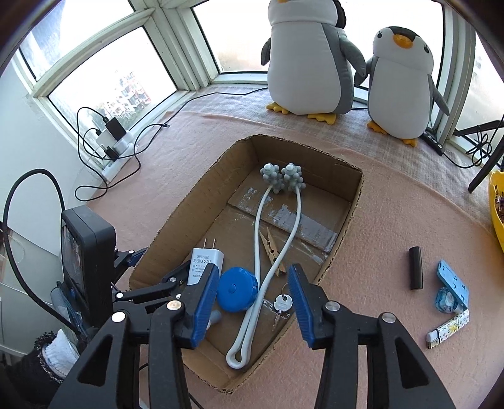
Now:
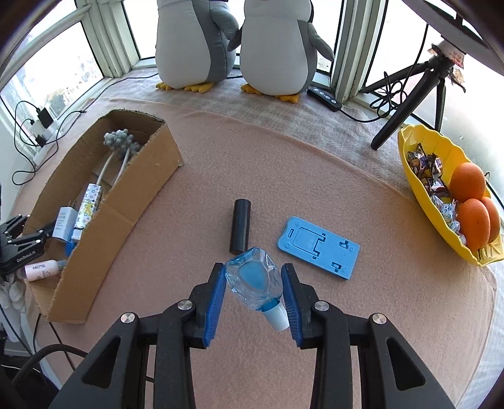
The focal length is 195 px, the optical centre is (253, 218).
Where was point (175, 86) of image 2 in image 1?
[296, 112]
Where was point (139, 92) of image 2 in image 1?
[243, 111]
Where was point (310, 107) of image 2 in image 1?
[426, 152]
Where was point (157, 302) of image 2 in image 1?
hidden
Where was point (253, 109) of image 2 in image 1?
[388, 151]
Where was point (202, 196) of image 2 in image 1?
[381, 242]
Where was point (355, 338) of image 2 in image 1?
on the gripper
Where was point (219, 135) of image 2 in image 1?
[375, 179]
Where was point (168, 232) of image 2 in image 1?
[359, 277]
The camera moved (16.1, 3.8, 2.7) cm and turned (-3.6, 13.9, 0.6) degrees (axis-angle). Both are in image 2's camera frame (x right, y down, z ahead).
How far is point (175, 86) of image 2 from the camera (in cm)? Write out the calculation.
In image 1: (296, 112)
Lens distortion: too large to triangulate
Depth by eye ≈ 30.8 cm
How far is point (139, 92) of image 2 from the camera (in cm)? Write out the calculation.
In image 1: (243, 111)
Lens distortion: too large to triangulate
Depth by eye ≈ 34.0 cm
